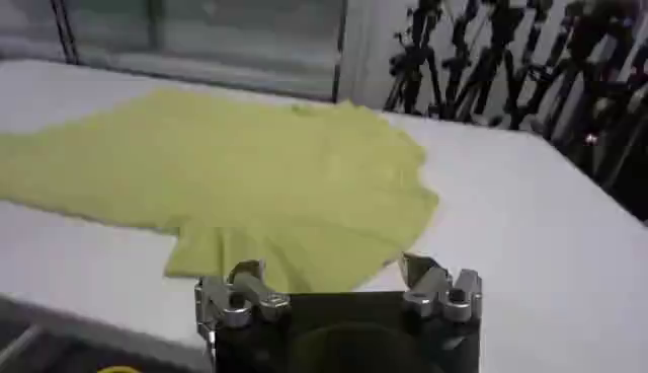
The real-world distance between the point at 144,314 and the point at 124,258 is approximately 6.5cm.
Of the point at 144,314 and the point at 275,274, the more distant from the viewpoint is the point at 275,274.
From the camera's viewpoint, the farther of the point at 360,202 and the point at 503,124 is the point at 503,124.
